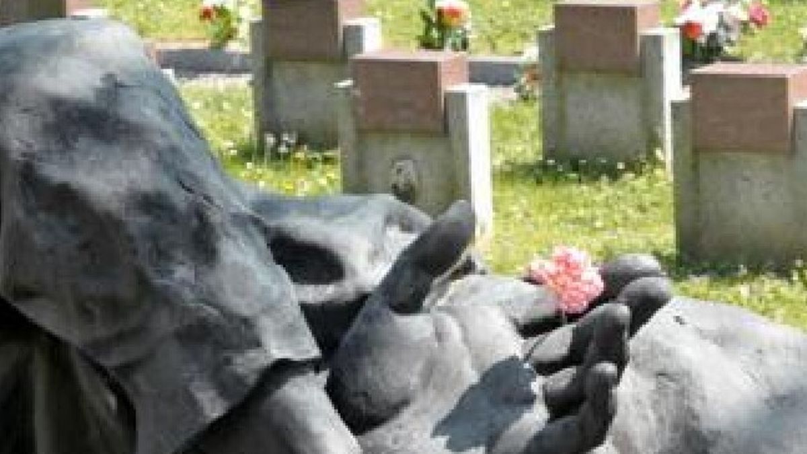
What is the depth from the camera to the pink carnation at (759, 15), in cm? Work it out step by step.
Edges: (757, 0), (757, 27)
True size across the line of sight ≈ 13.8 cm
Apparent size = 27 − 0 = 27 px
Focal length ≈ 2570 px
Distance from the camera = focal length × true size / apparent size = 2570 × 13.8 / 27 = 1313.6 cm
